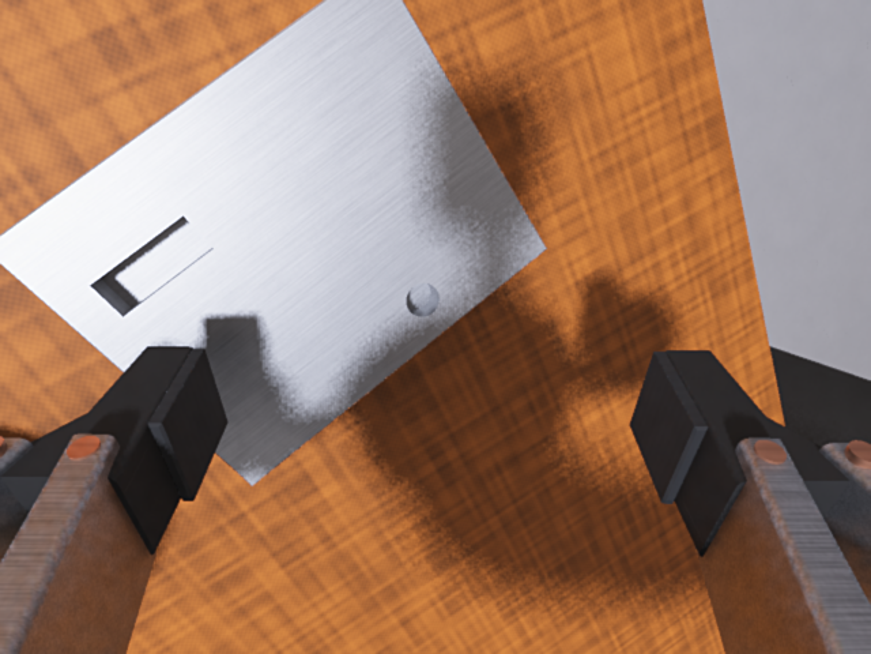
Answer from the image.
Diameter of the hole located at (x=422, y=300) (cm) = 1.0 cm
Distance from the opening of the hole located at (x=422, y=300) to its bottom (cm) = 0.8 cm
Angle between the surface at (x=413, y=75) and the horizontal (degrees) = 0 deg
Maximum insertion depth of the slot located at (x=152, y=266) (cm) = 0.9 cm
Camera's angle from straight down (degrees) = 24 deg
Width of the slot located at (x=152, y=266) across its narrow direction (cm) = 1.0 cm
